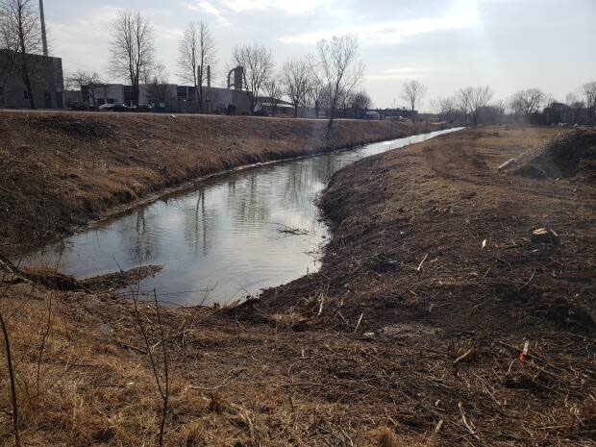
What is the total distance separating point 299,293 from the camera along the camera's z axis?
10.2 metres

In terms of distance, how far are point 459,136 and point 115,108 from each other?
132 feet

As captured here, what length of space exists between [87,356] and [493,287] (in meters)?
6.51

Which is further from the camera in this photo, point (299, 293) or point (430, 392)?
point (299, 293)

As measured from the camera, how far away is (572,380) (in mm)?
5488

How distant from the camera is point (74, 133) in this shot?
23984 millimetres

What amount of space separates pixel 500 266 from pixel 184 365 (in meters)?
6.27

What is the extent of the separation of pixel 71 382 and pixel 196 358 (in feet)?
6.45

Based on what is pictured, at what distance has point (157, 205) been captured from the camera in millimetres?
20422

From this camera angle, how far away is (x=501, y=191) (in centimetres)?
1478

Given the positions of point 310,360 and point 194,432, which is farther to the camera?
point 310,360

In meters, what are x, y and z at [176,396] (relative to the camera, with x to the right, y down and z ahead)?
(-1.23, 1.75, 4.62)

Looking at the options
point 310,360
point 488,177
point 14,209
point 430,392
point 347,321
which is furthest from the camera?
point 488,177

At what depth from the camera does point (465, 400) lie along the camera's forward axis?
513cm

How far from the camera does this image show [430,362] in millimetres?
6098

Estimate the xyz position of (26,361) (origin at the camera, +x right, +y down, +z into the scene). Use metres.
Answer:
(-2.94, 1.50, 4.93)

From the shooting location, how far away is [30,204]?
1505cm

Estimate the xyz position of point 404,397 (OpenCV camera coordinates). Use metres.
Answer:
(1.21, 1.98, 5.18)

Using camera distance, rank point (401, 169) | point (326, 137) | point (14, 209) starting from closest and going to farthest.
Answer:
point (14, 209), point (401, 169), point (326, 137)

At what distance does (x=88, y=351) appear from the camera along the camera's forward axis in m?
5.77

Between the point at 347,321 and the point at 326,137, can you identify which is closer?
the point at 347,321

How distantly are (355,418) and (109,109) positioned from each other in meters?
55.8

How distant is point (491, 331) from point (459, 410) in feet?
8.00
